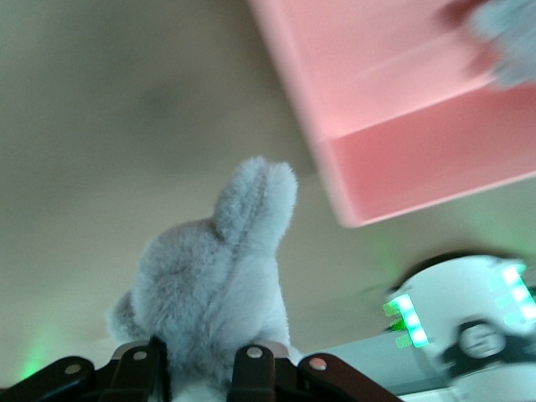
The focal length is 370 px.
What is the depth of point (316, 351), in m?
0.795
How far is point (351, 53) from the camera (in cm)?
30.0
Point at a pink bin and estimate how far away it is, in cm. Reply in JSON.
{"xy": [408, 128], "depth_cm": 33.7}
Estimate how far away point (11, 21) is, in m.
0.270
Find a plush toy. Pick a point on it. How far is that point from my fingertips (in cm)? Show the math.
Where the fingertips would meet: pixel (205, 322), depth ≈ 16.4 cm
Plush toy: pixel (205, 293), depth ≈ 12.6 cm
Ahead = object depth - fingertip depth = 12.6 - 16.4 = -3.8 cm
Right of the fingertips ≈ 0.2 cm
Down from the fingertips ≈ -2.4 cm
Distance = √(ahead² + right² + down²) = √((-3.8)² + 0.2² + (-2.4)²) = 4.5 cm
